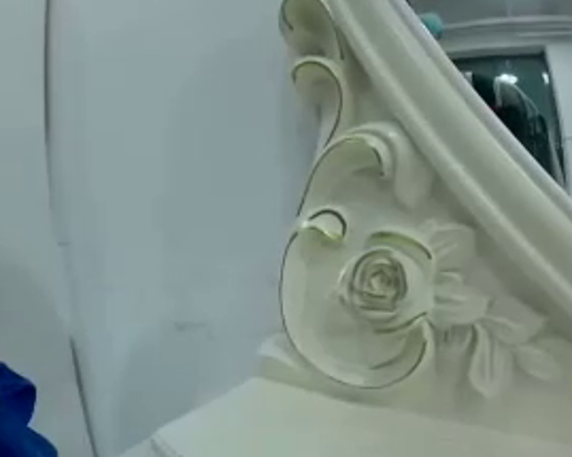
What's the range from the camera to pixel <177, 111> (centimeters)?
39 centimeters or so.

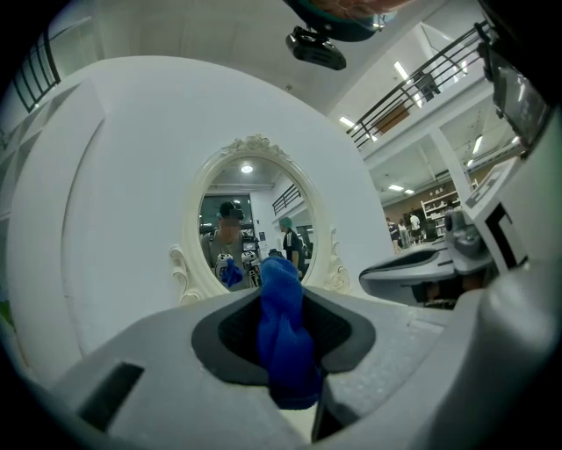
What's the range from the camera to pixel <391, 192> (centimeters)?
459 centimeters or so.

